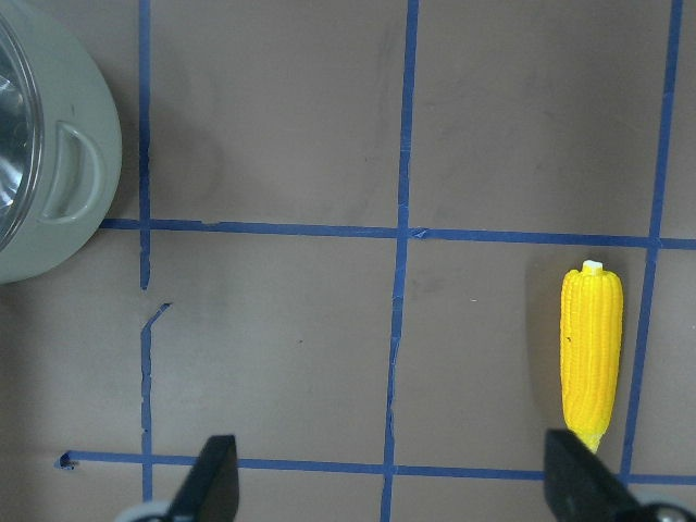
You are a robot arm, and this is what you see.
Is the corn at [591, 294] leftwards compared to the claw? Reply YES or NO.
NO.
Would you say the lid is less than 67cm from the gripper's fingertips? Reply YES or NO.
YES.
what's the forward distance to the corn from the fingertips along the tool axis
About 27.8cm.
